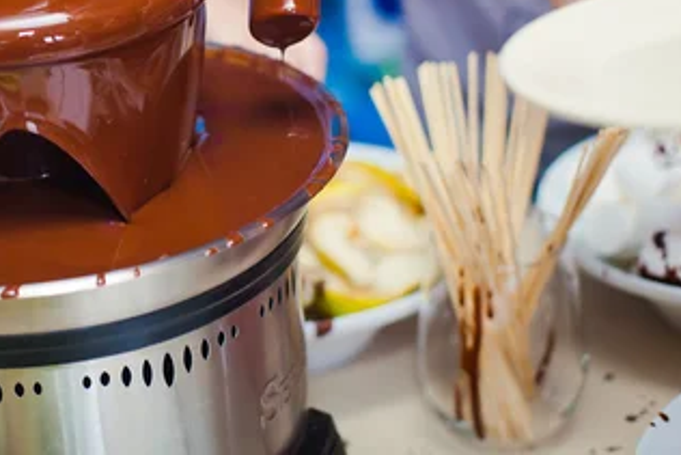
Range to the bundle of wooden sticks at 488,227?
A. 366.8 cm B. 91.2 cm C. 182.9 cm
B
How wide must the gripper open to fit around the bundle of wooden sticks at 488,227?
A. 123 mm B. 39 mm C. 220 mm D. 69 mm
D
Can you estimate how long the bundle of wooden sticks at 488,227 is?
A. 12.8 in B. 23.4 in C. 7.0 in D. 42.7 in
C
